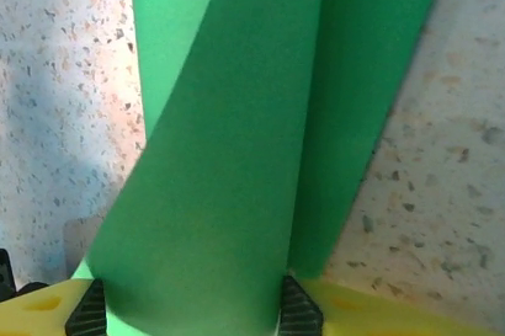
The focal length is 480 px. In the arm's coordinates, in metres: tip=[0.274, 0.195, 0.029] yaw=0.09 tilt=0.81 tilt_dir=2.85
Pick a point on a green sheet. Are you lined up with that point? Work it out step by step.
Green sheet: at (191, 255)
Spot straight below the gripper: (193, 303)
Error right in the image ~ 0.003 m
Error up in the image ~ 0.013 m
Image right, in the arm's axes = (cos(yaw), sin(yaw)) = (cos(0.09), sin(0.09)) = (0.996, 0.090)
Image up, in the arm's axes = (-sin(yaw), cos(yaw)) = (-0.090, 0.996)
Move = error right * image right + error up * image up = 0.003 * (0.996, 0.090) + 0.013 * (-0.090, 0.996) = (0.002, 0.013) m
Target = tip + move = (0.274, 0.195) + (0.002, 0.013) = (0.276, 0.208) m
Distance to move = sqrt(0.002**2 + 0.013**2) = 0.013 m
Lined up (within 0.02 m)? 0.013 < 0.02, so yes
